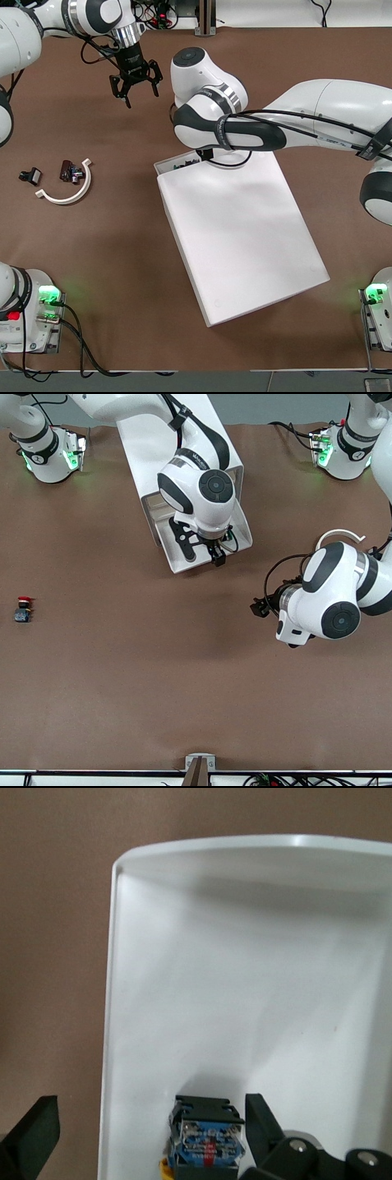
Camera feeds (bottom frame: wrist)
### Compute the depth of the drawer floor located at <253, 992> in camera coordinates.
~186 millimeters

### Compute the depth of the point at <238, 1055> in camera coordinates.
~189 millimeters

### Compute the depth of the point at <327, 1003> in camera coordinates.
~195 millimeters

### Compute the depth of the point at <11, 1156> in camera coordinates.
~105 millimeters

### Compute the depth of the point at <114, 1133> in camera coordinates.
~181 millimeters

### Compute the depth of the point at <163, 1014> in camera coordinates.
~178 millimeters

